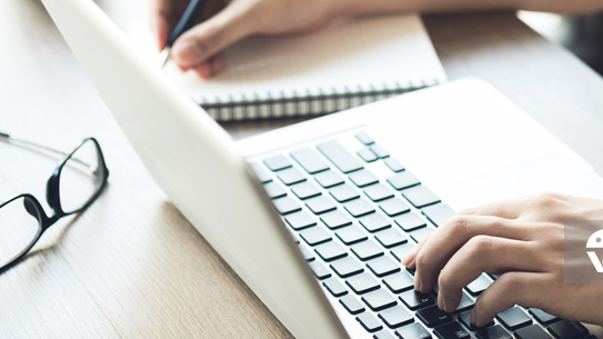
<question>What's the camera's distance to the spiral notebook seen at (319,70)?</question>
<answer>about 845 mm</answer>
